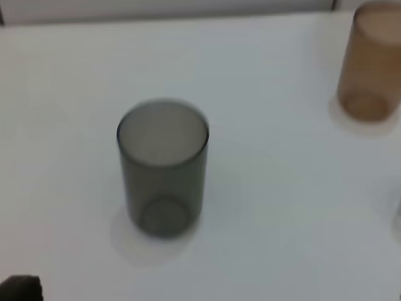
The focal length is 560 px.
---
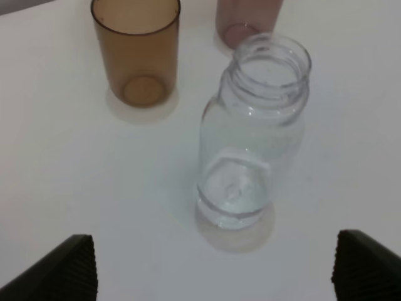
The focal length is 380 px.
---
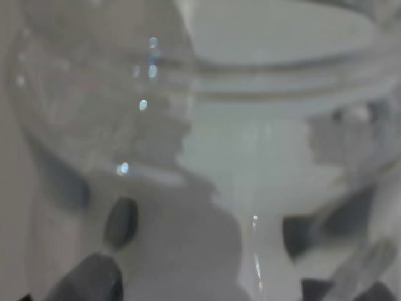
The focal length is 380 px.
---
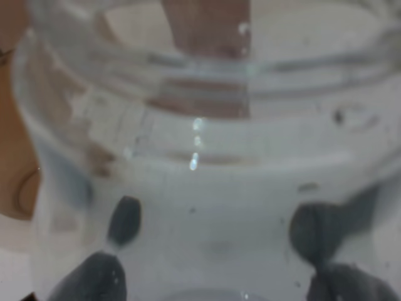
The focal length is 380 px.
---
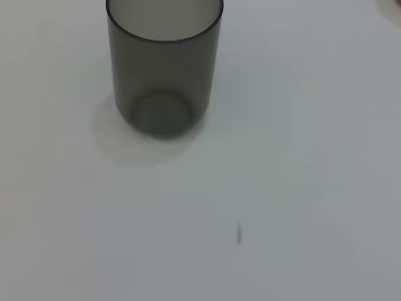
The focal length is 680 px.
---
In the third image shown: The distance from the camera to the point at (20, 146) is 20.4cm.
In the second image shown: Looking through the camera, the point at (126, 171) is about 32.9cm away.
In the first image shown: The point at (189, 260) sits 45.2cm from the camera.
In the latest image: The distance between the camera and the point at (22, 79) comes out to 49.1cm.
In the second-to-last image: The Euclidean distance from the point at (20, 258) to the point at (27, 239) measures 1.0cm.
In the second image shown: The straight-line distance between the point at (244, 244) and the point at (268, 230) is 2.4cm.
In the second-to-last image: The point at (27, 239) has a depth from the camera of 19.1cm.
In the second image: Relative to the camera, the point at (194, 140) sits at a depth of 35.5cm.
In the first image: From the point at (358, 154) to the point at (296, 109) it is 8.2cm.
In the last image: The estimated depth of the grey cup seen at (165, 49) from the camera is 38.3cm.
